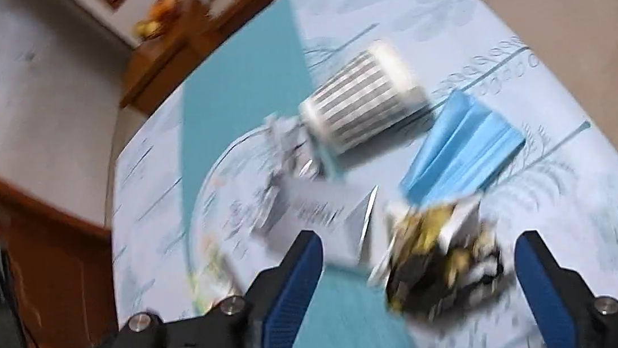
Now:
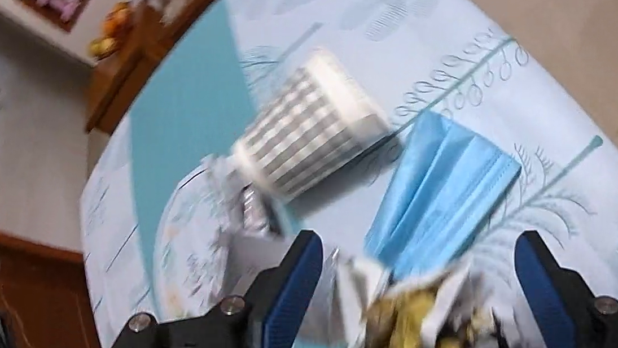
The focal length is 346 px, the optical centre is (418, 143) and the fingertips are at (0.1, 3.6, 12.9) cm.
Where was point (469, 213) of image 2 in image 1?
[482, 166]
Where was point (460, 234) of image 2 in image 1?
[474, 182]
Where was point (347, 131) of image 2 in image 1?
[398, 97]
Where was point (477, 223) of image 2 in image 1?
[488, 174]
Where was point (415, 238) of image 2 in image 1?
[439, 183]
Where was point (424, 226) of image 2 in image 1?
[447, 175]
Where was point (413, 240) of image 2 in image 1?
[437, 185]
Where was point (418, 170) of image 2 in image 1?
[447, 130]
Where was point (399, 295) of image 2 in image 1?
[424, 211]
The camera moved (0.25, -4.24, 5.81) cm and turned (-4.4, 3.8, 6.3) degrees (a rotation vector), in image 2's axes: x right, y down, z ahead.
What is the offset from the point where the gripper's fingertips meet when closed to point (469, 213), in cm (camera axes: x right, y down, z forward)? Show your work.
Match in image 1: (482, 166)
Lens distortion: small
With the camera's turn undone = (482, 166) rotated by (4.4, -3.8, -6.3) degrees = (459, 134)
Disparity in y = 134 - 213 = -79 px
Pixels from centre = 134 - 143 = -9 px
Depth = (focal length * move down - pixels from centre * move ahead) / disparity = (346 * (-4.24) - (-9) * 5.81) / (-79) = (-1467.04 - (-52.29)) / (-79) = -1414.75 / (-79) = 17.9 cm
Right of the camera = (x - centre x) * depth / focal length = (469 - 418) * 17.9 / 346 = 2.6 cm
Down from the camera = (y - centre y) * depth / focal length = (213 - 143) * 17.9 / 346 = 3.6 cm
Offset = (right, down, depth) - fingertips = (2.6, 3.6, 17.9) - (0.1, 3.6, 12.9) = (2.5, 0.0, 5.0) cm
Is that point where the fingertips would close? no
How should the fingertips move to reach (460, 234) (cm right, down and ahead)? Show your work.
Match in image 1: (474, 182)
Lens distortion: small
With the camera's turn undone = (474, 182) rotated by (4.4, -3.8, -6.3) degrees = (453, 150)
Disparity in y = 150 - 234 = -84 px
Pixels from centre = 150 - 143 = 7 px
Depth = (focal length * move down - pixels from centre * move ahead) / disparity = (346 * (-4.24) - 7 * 5.81) / (-84) = (-1467.04 - 40.67) / (-84) = -1507.71 / (-84) = 17.9 cm
Right of the camera = (x - centre x) * depth / focal length = (460 - 418) * 17.9 / 346 = 2.2 cm
Down from the camera = (y - centre y) * depth / focal length = (234 - 143) * 17.9 / 346 = 4.7 cm
Offset = (right, down, depth) - fingertips = (2.2, 4.7, 17.9) - (0.1, 3.6, 12.9) = (2.1, 1.1, 5.0) cm
Is that point where the fingertips would close? no
